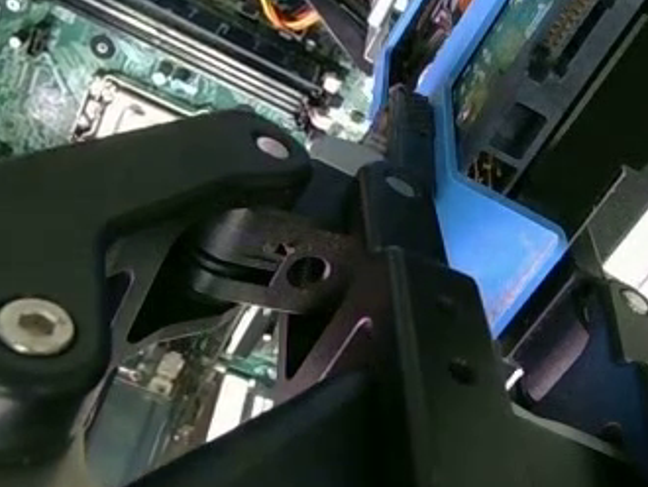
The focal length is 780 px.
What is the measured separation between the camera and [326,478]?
72mm

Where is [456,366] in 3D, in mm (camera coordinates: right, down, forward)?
(14, 13, 82)

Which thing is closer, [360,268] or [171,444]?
[360,268]

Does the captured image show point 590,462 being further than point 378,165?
No

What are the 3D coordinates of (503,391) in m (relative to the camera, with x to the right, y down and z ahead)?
(0.019, 0.016, 0.080)

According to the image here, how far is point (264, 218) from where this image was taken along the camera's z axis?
0.107 m

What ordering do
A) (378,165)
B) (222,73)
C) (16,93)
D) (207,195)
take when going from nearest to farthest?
(207,195)
(378,165)
(222,73)
(16,93)

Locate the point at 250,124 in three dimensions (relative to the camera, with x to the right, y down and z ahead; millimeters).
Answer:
(-10, -17, 113)

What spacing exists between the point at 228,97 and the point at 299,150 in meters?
0.299

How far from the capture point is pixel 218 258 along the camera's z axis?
0.354 ft

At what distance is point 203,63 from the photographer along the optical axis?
15.22 inches

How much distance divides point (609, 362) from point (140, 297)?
6.4 cm

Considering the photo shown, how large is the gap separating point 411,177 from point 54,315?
6.7 cm

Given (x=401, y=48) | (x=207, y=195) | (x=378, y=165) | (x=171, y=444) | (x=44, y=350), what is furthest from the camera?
(x=171, y=444)

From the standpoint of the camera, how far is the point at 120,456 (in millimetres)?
441

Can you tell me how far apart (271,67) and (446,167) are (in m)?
0.258

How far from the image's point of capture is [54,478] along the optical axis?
70 mm

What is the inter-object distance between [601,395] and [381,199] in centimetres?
4.2

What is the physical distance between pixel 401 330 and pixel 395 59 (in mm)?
129

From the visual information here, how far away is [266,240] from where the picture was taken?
11.0 cm

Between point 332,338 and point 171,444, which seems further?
point 171,444

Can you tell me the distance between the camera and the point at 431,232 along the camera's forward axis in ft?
0.368

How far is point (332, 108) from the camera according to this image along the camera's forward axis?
1.295 ft
